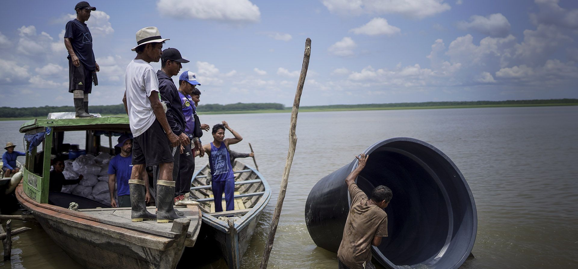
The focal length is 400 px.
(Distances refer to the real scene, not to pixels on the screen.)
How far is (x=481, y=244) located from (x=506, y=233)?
821mm

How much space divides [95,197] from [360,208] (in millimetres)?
4878

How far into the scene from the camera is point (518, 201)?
882 cm

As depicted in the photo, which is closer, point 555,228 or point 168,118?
point 168,118

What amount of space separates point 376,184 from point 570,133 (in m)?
24.3

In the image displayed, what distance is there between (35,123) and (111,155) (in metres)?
2.19

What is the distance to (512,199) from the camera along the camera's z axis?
9031 millimetres

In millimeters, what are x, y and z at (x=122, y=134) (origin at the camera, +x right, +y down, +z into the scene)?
(-2774, 0, 6672)

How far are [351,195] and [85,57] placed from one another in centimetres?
457

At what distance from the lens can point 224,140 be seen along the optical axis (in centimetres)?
685

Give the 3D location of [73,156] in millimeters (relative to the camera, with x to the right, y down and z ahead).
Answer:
(-4604, 470, 8547)

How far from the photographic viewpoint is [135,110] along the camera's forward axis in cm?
362

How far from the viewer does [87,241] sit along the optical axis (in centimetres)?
453

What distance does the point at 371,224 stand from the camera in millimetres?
3949

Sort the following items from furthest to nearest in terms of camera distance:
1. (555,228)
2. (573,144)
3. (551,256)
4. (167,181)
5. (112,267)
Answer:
1. (573,144)
2. (555,228)
3. (551,256)
4. (112,267)
5. (167,181)

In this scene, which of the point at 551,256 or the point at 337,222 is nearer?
the point at 337,222

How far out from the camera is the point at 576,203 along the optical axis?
8602mm

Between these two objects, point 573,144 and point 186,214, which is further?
point 573,144

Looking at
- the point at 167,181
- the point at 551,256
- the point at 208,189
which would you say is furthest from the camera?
the point at 208,189

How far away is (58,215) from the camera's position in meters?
4.84

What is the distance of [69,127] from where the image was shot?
6.02 m

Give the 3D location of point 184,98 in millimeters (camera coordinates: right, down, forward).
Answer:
(-1328, -461, 5055)

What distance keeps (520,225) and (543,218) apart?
2.37ft
